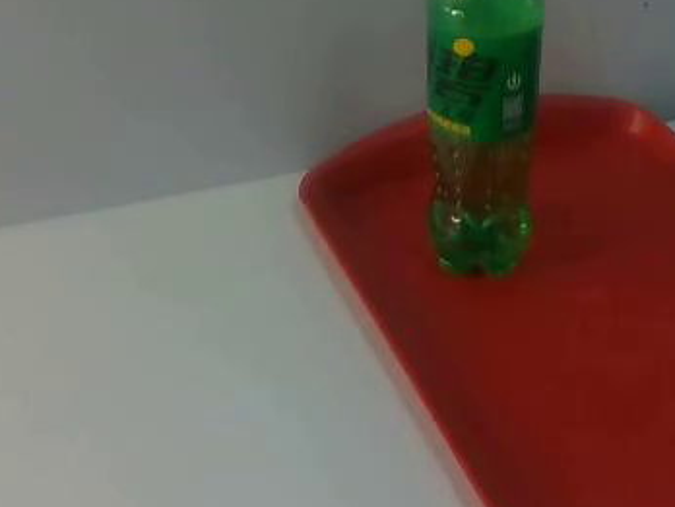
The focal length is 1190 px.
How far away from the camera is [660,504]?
0.534 meters

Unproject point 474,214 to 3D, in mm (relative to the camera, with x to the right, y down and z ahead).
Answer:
(76, -22, 658)

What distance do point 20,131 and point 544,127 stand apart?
0.333 meters

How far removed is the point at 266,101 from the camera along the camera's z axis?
741mm

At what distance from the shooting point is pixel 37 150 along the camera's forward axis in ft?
2.357

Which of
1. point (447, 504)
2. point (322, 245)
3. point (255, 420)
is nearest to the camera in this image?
point (447, 504)

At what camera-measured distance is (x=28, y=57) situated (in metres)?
0.681

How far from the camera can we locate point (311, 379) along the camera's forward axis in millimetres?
618

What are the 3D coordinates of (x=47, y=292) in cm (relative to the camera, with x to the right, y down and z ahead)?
(-16.6, 2.2, 69.3)

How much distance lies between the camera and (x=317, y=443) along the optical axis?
0.581 meters

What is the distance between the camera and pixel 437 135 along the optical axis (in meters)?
0.640

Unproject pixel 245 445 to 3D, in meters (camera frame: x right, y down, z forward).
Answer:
(-0.045, 0.094, 0.582)

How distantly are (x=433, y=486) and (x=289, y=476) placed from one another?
0.224ft

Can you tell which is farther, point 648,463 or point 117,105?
point 117,105

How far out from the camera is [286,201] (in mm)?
760

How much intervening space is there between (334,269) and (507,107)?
5.81 inches

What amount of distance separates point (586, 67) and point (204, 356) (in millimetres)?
339

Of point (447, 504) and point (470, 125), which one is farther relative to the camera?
point (470, 125)

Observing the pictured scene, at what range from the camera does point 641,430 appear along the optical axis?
22.59 inches

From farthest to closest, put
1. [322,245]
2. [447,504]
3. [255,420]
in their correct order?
[322,245] > [255,420] > [447,504]

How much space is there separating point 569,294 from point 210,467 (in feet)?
0.747

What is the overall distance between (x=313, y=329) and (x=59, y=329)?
14.0 centimetres

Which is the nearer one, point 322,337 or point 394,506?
point 394,506
